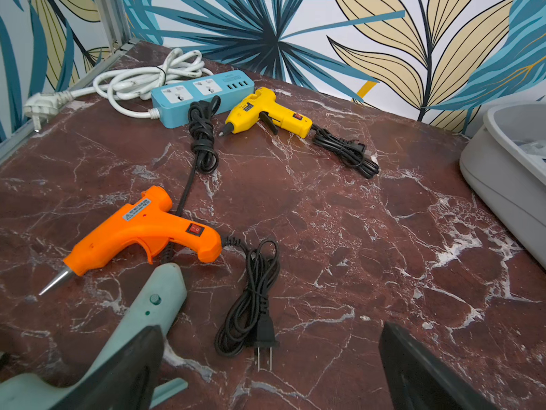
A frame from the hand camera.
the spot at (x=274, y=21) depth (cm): 42.4
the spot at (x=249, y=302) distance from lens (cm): 21.5
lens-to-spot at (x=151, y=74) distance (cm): 35.1
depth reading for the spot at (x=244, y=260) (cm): 25.0
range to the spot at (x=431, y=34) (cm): 41.3
